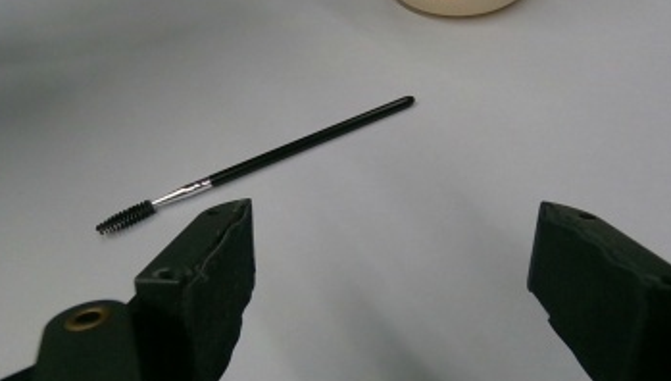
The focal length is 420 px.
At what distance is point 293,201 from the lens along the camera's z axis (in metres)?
0.20

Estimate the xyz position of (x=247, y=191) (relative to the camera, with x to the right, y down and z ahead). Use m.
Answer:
(-0.043, 0.001, 0.208)

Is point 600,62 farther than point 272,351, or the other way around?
point 600,62

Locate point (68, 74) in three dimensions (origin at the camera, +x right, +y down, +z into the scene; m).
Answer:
(-0.183, -0.080, 0.292)

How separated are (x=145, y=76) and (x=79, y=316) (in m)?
0.25

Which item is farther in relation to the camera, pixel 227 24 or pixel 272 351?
pixel 227 24

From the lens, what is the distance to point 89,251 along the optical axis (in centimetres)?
20.1

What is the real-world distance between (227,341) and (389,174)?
0.13m

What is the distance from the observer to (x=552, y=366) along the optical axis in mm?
142

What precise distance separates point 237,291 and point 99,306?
26mm

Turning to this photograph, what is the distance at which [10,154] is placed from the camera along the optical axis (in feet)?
0.82

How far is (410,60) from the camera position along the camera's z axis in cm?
24.8

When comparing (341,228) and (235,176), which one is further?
(235,176)

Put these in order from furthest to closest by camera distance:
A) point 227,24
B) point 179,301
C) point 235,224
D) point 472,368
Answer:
point 227,24 > point 472,368 > point 235,224 > point 179,301

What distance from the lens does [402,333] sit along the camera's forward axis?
6.17 inches

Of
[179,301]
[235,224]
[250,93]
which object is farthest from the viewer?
[250,93]

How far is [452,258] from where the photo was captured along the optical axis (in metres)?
0.17

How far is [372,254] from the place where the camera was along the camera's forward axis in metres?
0.18

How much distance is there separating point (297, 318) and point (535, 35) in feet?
0.70

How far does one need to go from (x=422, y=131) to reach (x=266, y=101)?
9.3 cm

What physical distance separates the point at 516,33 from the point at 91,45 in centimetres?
29.4

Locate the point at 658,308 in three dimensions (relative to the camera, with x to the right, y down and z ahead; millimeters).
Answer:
(51, 19, 63)

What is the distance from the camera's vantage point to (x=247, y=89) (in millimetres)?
254
